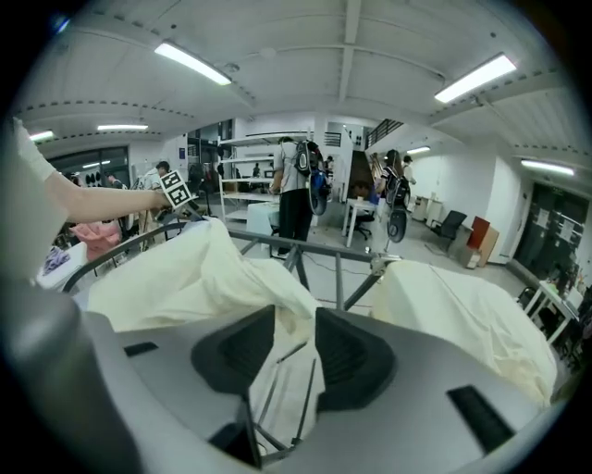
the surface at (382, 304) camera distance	28.3 cm.
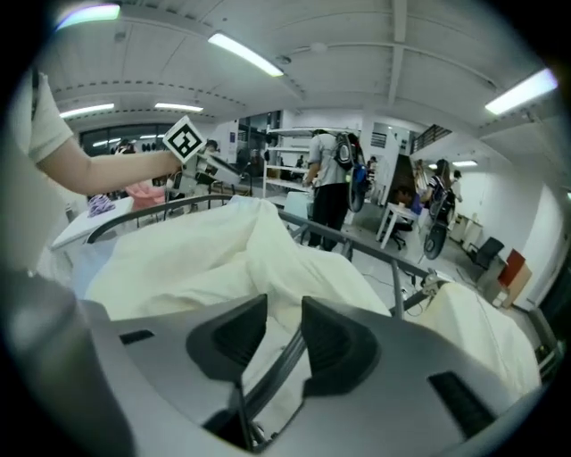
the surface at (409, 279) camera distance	136.2 cm.
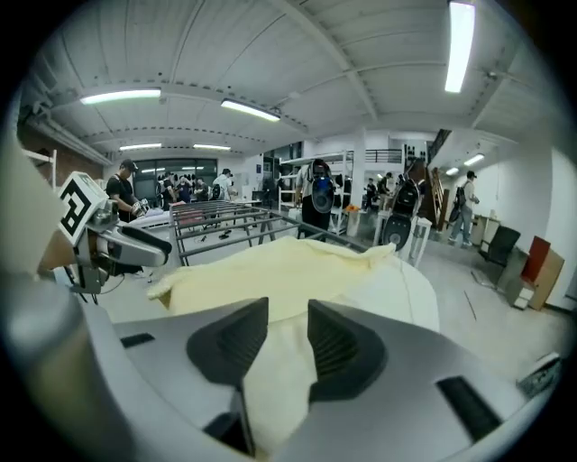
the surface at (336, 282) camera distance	27.7 cm.
